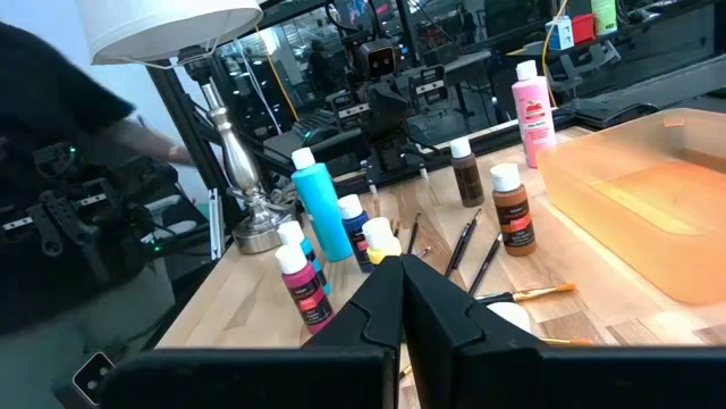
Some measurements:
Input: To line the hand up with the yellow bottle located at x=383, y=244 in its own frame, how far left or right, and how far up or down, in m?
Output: 0.002m to the right, then 0.105m down
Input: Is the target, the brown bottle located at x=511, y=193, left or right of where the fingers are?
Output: right
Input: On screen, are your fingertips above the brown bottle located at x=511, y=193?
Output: no
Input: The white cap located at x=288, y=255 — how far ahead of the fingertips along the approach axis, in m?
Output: about 0.230m
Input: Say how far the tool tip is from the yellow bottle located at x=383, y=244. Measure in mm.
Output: about 247mm
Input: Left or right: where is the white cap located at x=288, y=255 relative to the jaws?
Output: left
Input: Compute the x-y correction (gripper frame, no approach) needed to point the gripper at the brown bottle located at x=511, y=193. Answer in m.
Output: 0.133m to the right, then 0.066m down
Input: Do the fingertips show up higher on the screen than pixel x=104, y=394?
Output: yes
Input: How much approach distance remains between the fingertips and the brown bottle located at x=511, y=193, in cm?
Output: about 26.2cm
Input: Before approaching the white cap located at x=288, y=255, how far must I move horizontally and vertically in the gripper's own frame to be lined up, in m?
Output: 0.093m to the left, then 0.120m down
